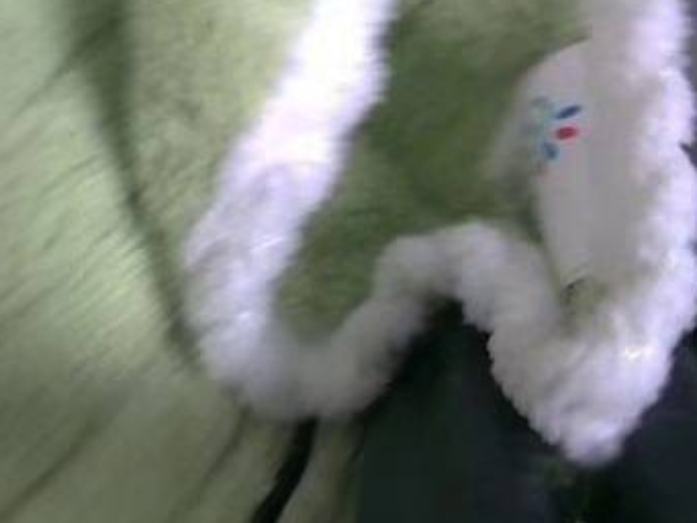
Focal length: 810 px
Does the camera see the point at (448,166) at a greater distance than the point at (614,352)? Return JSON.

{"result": true}

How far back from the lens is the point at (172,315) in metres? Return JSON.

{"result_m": 0.082}

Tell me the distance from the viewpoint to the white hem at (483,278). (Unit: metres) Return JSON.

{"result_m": 0.069}

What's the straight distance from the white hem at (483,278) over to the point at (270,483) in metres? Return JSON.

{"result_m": 0.029}

